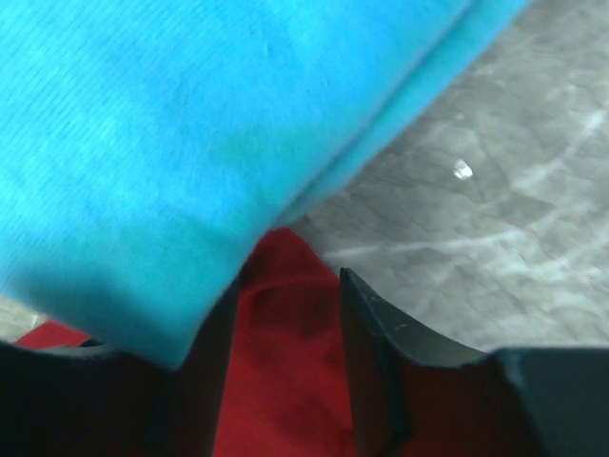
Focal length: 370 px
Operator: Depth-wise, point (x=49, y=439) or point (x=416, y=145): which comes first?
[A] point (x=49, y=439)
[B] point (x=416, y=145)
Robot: A
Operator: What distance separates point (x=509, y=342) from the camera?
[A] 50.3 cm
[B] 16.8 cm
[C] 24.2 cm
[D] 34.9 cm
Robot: B
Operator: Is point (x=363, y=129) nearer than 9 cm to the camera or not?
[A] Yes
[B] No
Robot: A
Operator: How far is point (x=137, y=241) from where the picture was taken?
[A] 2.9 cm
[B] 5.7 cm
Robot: B
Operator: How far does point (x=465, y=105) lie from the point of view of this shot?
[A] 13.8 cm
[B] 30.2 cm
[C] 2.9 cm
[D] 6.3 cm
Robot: A
